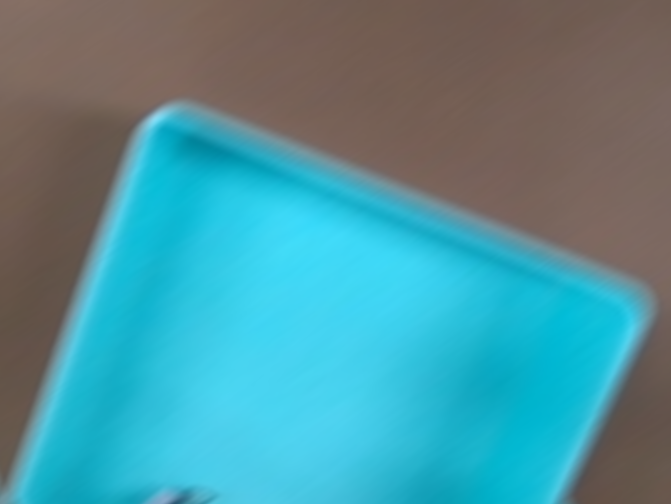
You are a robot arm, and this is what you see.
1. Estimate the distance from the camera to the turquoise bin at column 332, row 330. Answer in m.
0.544 m.
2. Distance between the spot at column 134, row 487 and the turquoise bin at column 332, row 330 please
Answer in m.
0.144 m.
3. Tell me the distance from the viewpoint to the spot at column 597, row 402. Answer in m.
0.458 m.
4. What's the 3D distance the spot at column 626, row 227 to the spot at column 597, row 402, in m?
0.124 m.
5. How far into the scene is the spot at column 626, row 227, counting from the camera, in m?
0.545 m.
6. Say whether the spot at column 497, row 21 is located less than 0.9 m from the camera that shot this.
Yep.
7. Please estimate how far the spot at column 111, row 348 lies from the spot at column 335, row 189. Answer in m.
0.150 m.
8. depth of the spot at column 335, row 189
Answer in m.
0.526 m.
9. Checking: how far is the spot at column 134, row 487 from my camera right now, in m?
0.554 m.
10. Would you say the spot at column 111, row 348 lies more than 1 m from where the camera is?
Nope.
